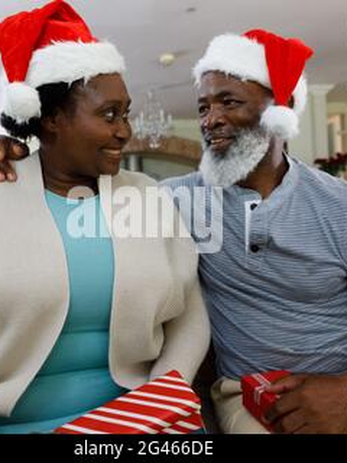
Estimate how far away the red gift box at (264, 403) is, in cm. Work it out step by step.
Edges: (269, 371), (269, 430)
Actual size ≈ 11.5 cm
Size in the image = 430 - 371 = 59 px
Focal length ≈ 530 px
Depth = focal length · actual size / size in the image = 530 · 11.5 / 59 = 103.3 cm
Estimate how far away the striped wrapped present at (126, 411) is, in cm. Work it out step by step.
Edges: (58, 427), (203, 427)
Actual size ≈ 22.4 cm
Size in the image = 203 - 58 = 145 px
Depth = focal length · actual size / size in the image = 530 · 22.4 / 145 = 81.9 cm
